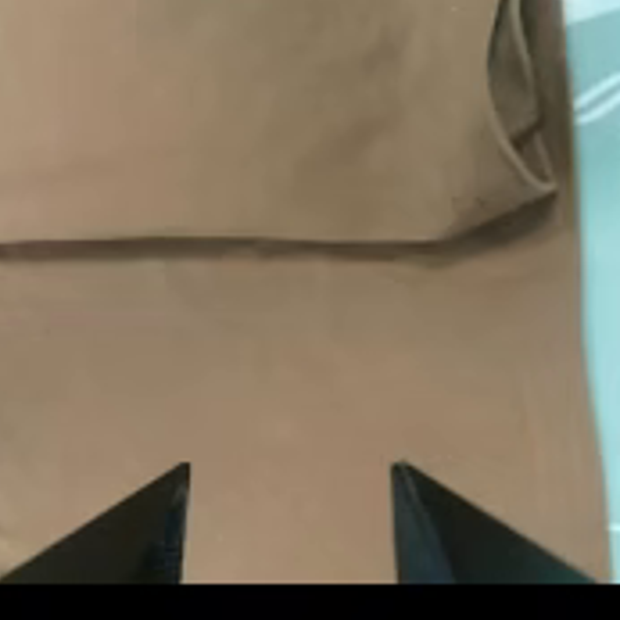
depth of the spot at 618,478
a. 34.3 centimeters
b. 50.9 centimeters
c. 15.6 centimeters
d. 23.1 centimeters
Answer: d
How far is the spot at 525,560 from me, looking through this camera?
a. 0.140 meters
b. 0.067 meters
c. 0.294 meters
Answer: a
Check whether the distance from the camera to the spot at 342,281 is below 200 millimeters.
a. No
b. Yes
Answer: a
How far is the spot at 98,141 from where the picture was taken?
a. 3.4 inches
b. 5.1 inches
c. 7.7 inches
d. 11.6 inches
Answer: d
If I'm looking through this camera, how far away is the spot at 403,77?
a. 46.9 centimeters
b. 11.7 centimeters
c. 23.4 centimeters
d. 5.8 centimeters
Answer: c
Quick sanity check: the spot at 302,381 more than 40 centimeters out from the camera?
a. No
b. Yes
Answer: a
